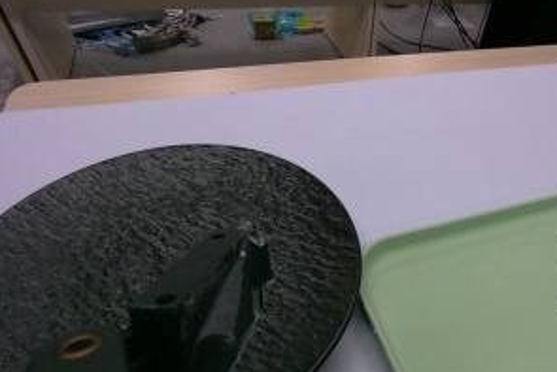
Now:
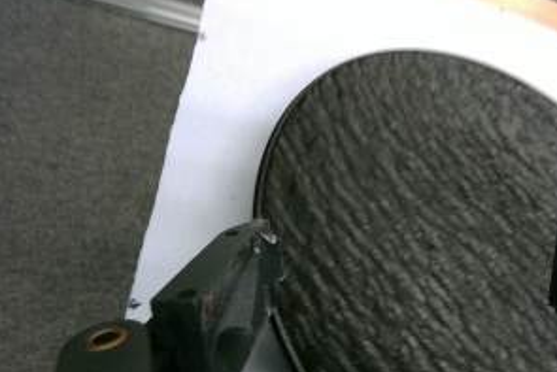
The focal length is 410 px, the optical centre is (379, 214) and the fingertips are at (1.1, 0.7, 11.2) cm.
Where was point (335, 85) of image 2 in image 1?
[21, 212]
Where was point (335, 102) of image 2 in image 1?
[22, 224]
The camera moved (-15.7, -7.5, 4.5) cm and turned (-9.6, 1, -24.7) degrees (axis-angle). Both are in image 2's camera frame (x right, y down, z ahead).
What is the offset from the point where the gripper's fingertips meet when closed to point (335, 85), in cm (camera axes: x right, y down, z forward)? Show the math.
In image 1: (21, 212)
Lens distortion: small
Corrected for the turn = (21, 212) rotated by (9.6, -1, 24.7) degrees = (42, -18)
Shift in x = 42 - 335 = -293 px
Pixels from centre = 42 - 379 = -337 px
Depth = (focal length * move right - pixels from centre * move ahead) / shift = (410 * (-15.7) - (-337) * 4.5) / (-293) = (-6437 - (-1516.5)) / (-293) = -4920.5 / (-293) = 16.8 cm
Right of the camera = (x - centre x) * depth / focal length = (335 - 379) * 16.8 / 410 = -1.8 cm
Down from the camera = (y - centre y) * depth / focal length = (85 - 214) * 16.8 / 410 = -5.3 cm
Offset = (right, down, depth) - fingertips = (-1.8, -5.3, 16.8) - (1.1, 0.7, 11.2) = (-2.9, -6.0, 5.6) cm
Between the fingers? no
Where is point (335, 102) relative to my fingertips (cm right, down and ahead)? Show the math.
In image 1: (22, 224)
Lens distortion: small
Corrected for the turn = (22, 224) rotated by (9.6, -1, 24.7) degrees = (39, -5)
Shift in x = 39 - 335 = -296 px
Pixels from centre = 39 - 379 = -340 px
Depth = (focal length * move right - pixels from centre * move ahead) / shift = (410 * (-15.7) - (-340) * 4.5) / (-296) = (-6437 - (-1530)) / (-296) = -4907 / (-296) = 16.6 cm
Right of the camera = (x - centre x) * depth / focal length = (335 - 379) * 16.6 / 410 = -1.8 cm
Down from the camera = (y - centre y) * depth / focal length = (102 - 214) * 16.6 / 410 = -4.5 cm
Offset = (right, down, depth) - fingertips = (-1.8, -4.5, 16.6) - (1.1, 0.7, 11.2) = (-2.9, -5.2, 5.4) cm
Between the fingers? no
